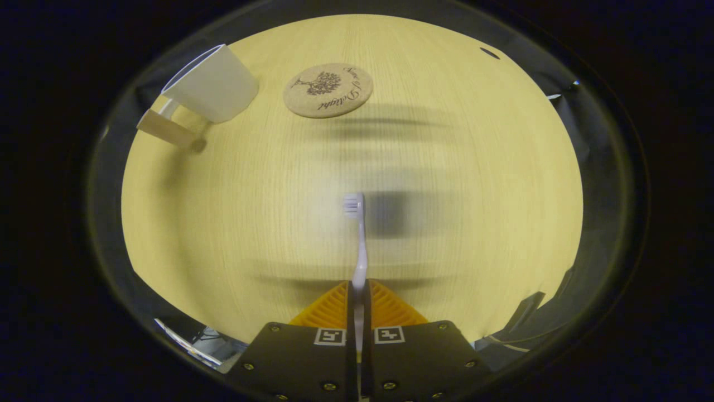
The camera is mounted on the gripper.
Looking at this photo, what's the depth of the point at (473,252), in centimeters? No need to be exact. 13 cm
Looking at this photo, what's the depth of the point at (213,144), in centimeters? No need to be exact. 14 cm
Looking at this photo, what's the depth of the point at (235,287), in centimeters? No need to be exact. 13 cm
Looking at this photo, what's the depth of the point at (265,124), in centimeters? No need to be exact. 14 cm
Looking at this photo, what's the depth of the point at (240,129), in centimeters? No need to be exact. 14 cm
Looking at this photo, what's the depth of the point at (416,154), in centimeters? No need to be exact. 14 cm
